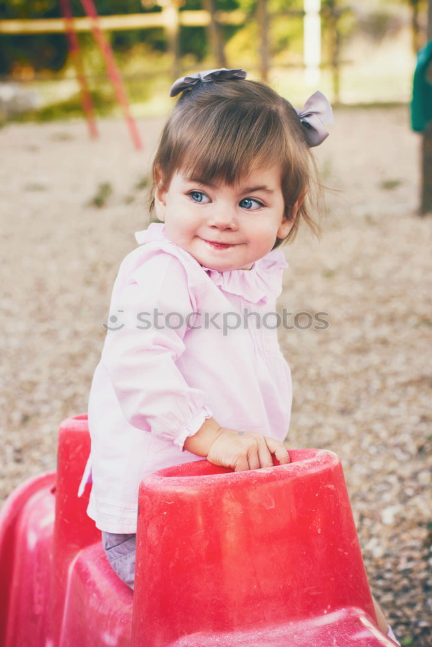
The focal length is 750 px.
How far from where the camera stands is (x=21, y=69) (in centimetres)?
1259

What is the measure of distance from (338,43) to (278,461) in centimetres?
1119

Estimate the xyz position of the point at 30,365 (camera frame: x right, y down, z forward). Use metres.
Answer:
(-0.78, 0.18, 3.13)

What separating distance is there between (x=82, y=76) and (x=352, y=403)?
674 cm

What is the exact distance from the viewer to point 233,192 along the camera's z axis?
1.18 metres

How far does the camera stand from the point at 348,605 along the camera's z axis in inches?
42.7

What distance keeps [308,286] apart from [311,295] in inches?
5.7

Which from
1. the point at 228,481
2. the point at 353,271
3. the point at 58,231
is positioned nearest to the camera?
the point at 228,481

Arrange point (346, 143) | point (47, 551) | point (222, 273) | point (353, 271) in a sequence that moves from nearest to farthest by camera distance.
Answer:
1. point (222, 273)
2. point (47, 551)
3. point (353, 271)
4. point (346, 143)

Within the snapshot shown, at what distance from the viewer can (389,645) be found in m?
1.00

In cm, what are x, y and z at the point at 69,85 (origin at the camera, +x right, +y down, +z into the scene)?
(-265, -432, 1348)

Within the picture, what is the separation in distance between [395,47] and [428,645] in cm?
1887

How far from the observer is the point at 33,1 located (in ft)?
38.7

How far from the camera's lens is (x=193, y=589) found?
103cm

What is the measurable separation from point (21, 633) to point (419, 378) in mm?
1809

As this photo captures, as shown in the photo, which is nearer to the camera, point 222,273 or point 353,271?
point 222,273

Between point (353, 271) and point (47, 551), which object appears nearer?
point (47, 551)

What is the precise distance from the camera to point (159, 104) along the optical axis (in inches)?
488

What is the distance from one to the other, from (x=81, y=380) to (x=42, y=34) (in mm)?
11076

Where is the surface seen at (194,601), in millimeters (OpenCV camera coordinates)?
(-29, 383, 1027)

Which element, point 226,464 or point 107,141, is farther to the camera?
point 107,141

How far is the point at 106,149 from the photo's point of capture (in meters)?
8.20

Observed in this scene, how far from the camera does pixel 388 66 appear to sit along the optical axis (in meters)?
16.6
